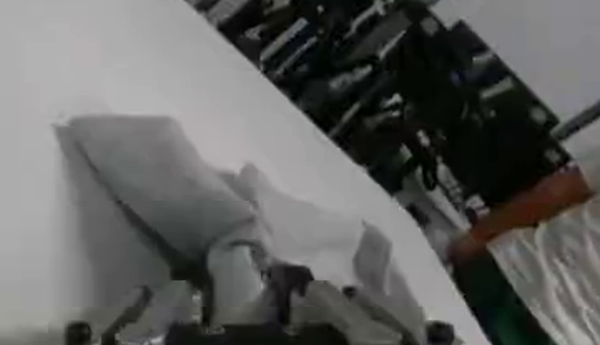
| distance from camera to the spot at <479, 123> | 1.63 metres |
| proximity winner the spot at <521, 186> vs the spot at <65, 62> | the spot at <65, 62> |
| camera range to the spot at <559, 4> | 2.28 metres |
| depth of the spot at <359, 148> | 1.54 metres |
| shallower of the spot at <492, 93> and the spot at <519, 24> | the spot at <492, 93> |
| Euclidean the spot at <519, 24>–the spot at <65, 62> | 2.30 metres |
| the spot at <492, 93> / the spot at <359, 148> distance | 0.62 metres |
